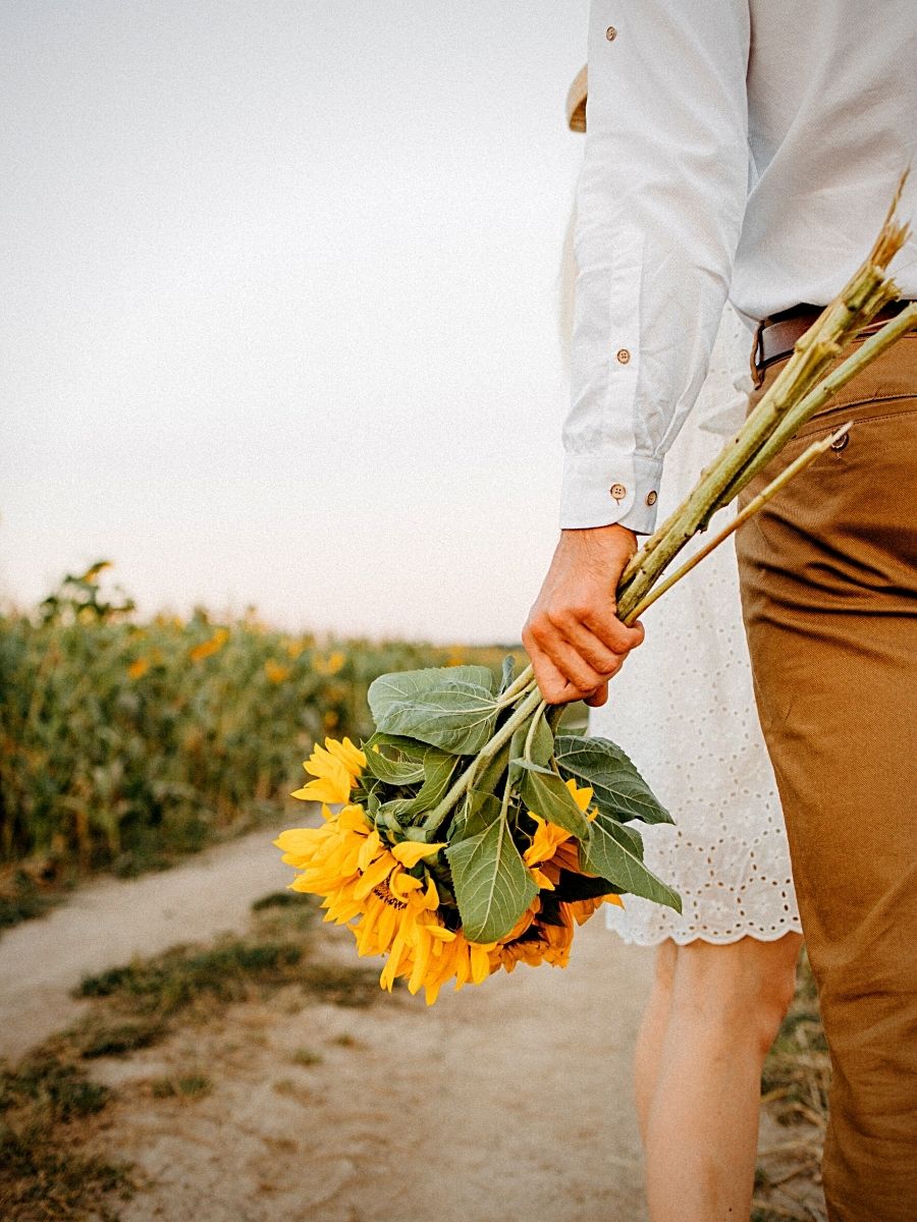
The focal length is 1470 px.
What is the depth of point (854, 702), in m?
1.23
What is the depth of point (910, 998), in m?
1.17
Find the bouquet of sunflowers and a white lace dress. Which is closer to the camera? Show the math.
Bouquet of sunflowers: at (471, 830), depth ≈ 123.8 cm
White lace dress: at (702, 720), depth ≈ 164.5 cm
Comparison: 123.8 < 164.5
Closer: bouquet of sunflowers
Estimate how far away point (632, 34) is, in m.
1.27
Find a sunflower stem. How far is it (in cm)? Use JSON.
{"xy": [744, 517], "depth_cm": 112.1}
